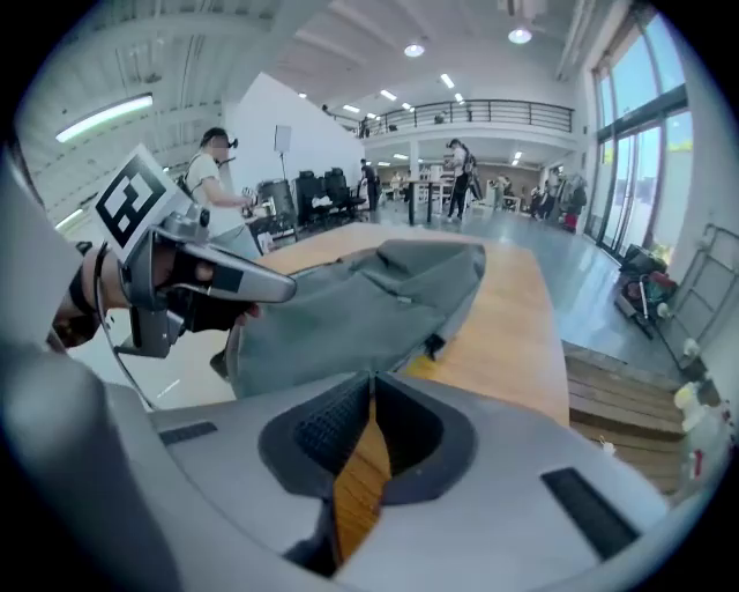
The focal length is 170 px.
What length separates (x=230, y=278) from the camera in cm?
12.1

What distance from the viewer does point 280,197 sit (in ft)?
8.807

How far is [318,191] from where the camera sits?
314.1 centimetres

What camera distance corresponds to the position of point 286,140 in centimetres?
206.8

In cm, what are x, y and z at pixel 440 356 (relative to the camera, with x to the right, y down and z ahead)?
(9.8, 10.0, 24.0)

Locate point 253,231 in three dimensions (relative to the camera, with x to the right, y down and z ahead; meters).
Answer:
(-1.128, -0.533, 1.388)

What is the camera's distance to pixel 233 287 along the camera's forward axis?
12.5 cm

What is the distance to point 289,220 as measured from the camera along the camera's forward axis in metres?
1.654

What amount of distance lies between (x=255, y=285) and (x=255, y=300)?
0.014m

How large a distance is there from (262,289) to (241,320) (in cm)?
6.1

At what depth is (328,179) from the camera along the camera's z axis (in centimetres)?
322.0

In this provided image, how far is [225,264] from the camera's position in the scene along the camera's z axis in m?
0.116
